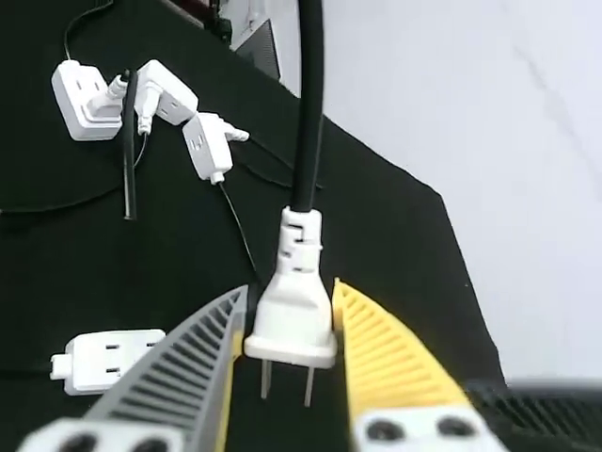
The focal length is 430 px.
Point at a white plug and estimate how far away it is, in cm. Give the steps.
Position in the image: (293, 333)
Opposite edges: (287, 362), (314, 210)
Span in pixels = sqrt((314 - 287)^2 + (362 - 210)^2) = 154 px
Real span ≈ 4.0 cm
Distance = focal length * real span / span in pixels = 430 * 4.0 / 154 = 11.2 cm
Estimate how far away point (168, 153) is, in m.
0.341
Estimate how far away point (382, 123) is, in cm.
97.4
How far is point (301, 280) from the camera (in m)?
0.110
